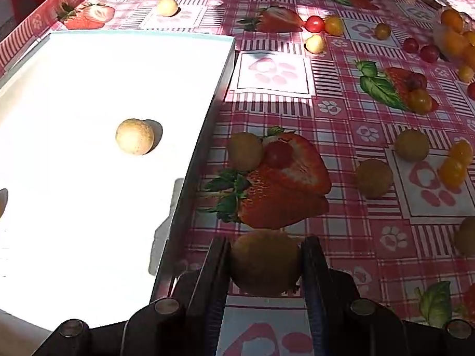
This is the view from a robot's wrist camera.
If this photo were rotated 90 degrees counterclockwise, would the brown fruit at x=373, y=175 end up below or above the dull yellow-brown round fruit at x=263, y=257?
Answer:
above
Suppose the camera were aimed squarely at the dull yellow-brown round fruit at x=263, y=257. Which way, right or left, should it pan to center the brown fruit at x=373, y=175?
Answer:
right
Suppose a radar at the camera lens pinged once. Would the echo off the small yellow fruit at x=315, y=44 arrive after the echo off the dull yellow-brown round fruit at x=263, y=257?
Answer:
yes
